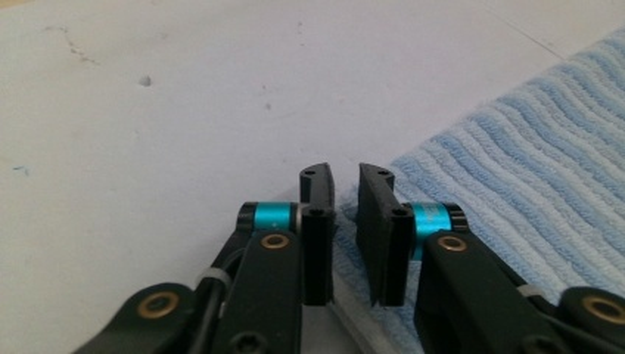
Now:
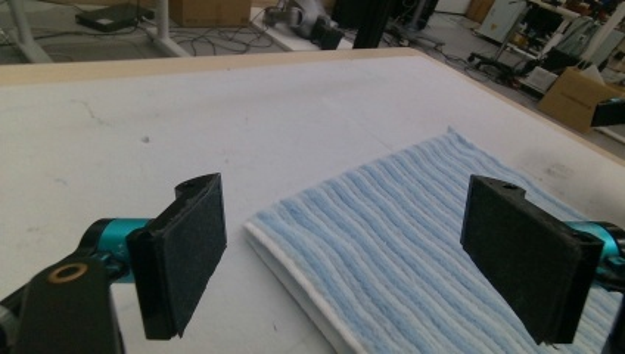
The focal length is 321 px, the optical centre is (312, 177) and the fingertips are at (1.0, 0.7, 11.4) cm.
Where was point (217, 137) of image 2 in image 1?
[254, 66]
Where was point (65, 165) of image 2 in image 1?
[30, 140]
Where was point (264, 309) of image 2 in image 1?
out of view
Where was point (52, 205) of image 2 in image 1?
[6, 213]
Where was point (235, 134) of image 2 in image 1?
[282, 57]
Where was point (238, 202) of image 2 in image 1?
[286, 184]
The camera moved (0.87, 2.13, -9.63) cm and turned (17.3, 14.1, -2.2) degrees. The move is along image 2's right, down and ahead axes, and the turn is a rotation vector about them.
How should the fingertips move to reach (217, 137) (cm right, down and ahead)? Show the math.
Match in image 1: (254, 66)
Lens distortion: small
With the camera's turn undone = (254, 66) rotated by (-17.3, -14.1, 2.2) degrees = (175, 160)
Parallax in x = 175 − 217 = -42 px
Pixels from centre = 175 − 312 = -137 px
Depth = (focal length × move right − pixels from centre × move ahead) ÷ parallax = (321 × 0.87 − (-137) × (-9.63)) ÷ (-42) = (279.27 − 1319.31) ÷ (-42) = -1040.04 ÷ (-42) = 24.8 cm
Right of the camera = (x − centre x) × depth ÷ focal length = (217 − 312) × 24.8 ÷ 321 = -7.3 cm
Down from the camera = (y − centre y) × depth ÷ focal length = (137 − 177) × 24.8 ÷ 321 = -3.1 cm
Offset = (right, down, depth) − fingertips = (-7.3, -3.1, 24.8) − (1.0, 0.7, 11.4) = (-8.3, -3.8, 13.4) cm
Would the fingertips close on that exact spot? no
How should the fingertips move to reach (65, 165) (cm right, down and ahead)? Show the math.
Match in image 1: (30, 140)
Lens distortion: small
With the camera's turn undone = (30, 140) rotated by (-17.3, -14.1, 2.2) degrees = (-155, 226)
Parallax in x = -155 − 65 = -220 px
Pixels from centre = -155 − 312 = -467 px
Depth = (focal length × move right − pixels from centre × move ahead) ÷ parallax = (321 × 0.87 − (-467) × (-9.63)) ÷ (-220) = (279.27 − 4497.21) ÷ (-220) = -4217.94 ÷ (-220) = 19.2 cm
Right of the camera ≈ -15.0 cm
Down from the camera ≈ -0.7 cm
Offset = (right, down, depth) − fingertips = (-15.0, -0.7, 19.2) − (1.0, 0.7, 11.4) = (-16.0, -1.4, 7.8) cm
Would the fingertips close on that exact spot? no
